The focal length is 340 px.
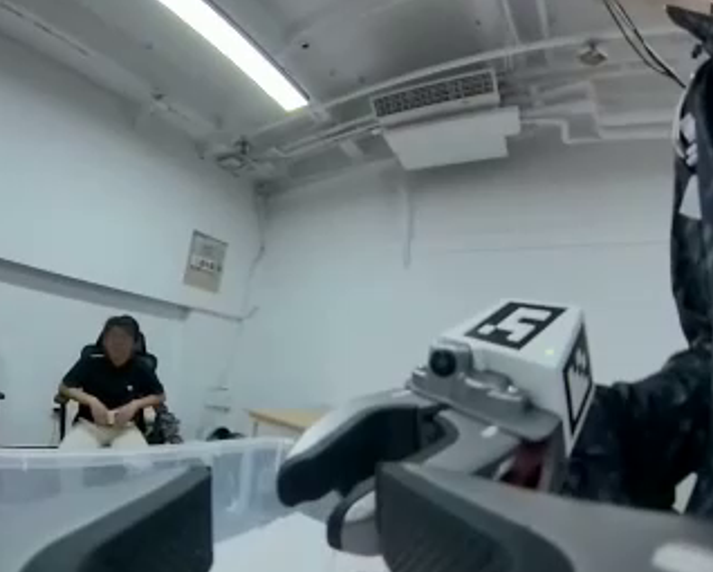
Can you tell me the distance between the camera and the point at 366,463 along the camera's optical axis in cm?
19.9

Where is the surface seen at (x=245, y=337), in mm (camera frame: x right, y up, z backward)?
(-1167, -550, -3426)

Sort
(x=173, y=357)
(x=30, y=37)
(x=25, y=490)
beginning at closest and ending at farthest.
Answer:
(x=25, y=490), (x=30, y=37), (x=173, y=357)

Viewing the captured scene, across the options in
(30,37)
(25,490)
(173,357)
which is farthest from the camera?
(173,357)

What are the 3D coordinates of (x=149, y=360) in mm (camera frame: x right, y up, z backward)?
(-1357, -493, -1938)

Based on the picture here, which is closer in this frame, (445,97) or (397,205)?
(445,97)

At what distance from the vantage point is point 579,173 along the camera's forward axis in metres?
2.43

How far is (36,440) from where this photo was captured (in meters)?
1.71

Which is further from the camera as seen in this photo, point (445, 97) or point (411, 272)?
point (411, 272)

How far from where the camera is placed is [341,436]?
0.19m

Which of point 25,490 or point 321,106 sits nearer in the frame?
point 25,490

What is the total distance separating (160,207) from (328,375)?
84.17 inches

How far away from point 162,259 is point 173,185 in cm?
71.4

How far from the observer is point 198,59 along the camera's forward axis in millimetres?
2223

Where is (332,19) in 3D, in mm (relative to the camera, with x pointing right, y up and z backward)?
(-89, 1749, -1911)

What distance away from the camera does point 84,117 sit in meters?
2.00

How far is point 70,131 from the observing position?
1917 millimetres

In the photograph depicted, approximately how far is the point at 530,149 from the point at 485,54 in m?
1.13

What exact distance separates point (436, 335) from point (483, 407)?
99.51 inches

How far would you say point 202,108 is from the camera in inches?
99.57

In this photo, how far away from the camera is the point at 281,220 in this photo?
364.5 centimetres

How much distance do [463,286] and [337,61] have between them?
1998mm

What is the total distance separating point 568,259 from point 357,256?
1.71 m
